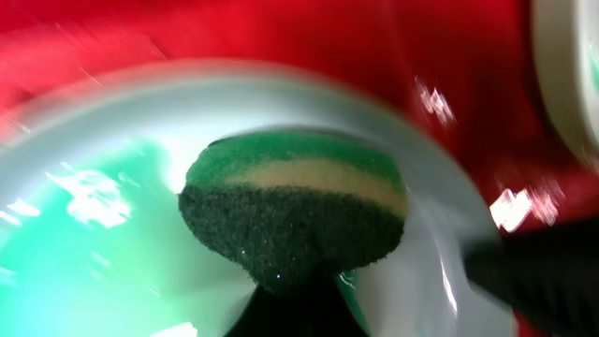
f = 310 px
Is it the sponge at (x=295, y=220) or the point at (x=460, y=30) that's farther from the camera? The point at (x=460, y=30).
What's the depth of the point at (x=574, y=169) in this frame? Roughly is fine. 125 millimetres.
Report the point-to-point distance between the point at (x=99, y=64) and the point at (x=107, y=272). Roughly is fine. 61 millimetres.
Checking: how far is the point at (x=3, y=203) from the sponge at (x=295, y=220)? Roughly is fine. 75 millimetres.
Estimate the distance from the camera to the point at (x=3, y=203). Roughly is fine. 77 millimetres.
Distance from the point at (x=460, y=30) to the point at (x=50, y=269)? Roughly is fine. 148 millimetres.
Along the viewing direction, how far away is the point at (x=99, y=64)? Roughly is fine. 81 millimetres.
